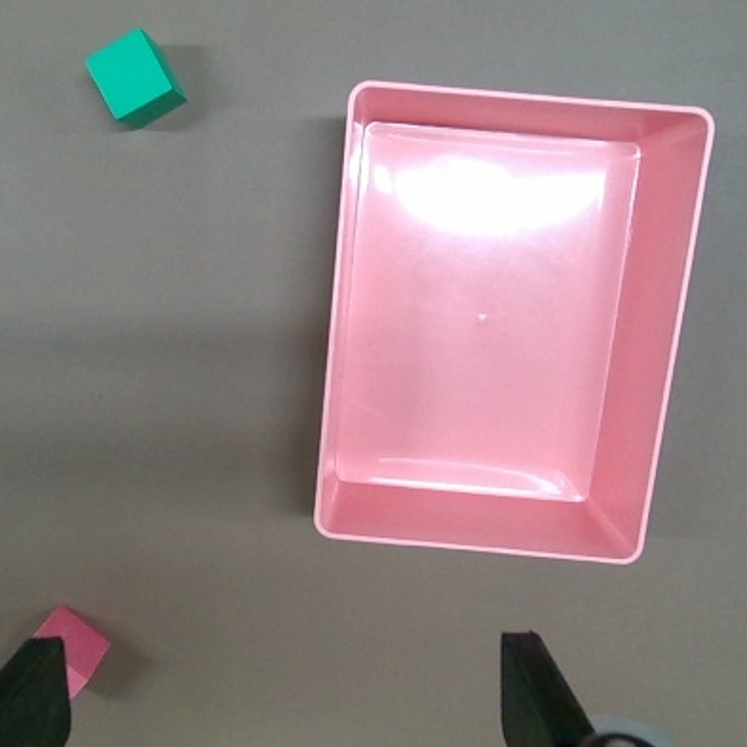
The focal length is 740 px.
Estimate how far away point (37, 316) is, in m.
0.62
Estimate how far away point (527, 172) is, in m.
0.58
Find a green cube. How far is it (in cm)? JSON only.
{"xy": [132, 75], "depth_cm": 53.1}
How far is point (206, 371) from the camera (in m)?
0.62
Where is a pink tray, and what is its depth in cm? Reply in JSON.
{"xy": [516, 236], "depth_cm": 58.9}
